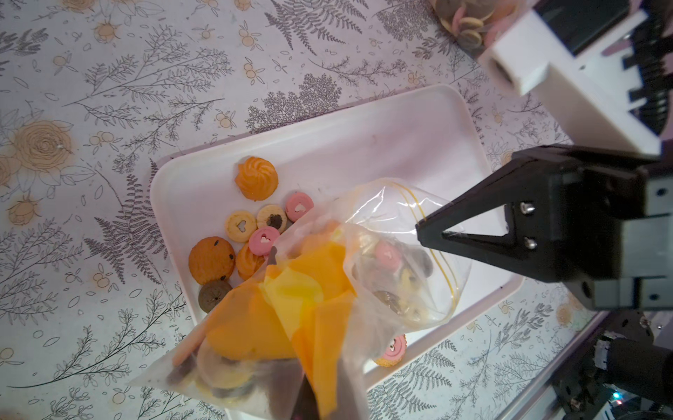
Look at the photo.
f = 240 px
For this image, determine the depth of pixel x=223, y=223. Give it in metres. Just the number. 0.234
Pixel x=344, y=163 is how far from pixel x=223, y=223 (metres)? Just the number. 0.142
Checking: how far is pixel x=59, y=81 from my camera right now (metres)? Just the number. 0.217
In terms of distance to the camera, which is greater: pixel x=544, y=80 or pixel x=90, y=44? pixel x=90, y=44
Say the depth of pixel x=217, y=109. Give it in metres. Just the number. 0.248
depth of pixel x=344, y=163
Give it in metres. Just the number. 0.269
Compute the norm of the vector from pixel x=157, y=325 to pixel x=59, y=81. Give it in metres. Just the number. 0.230
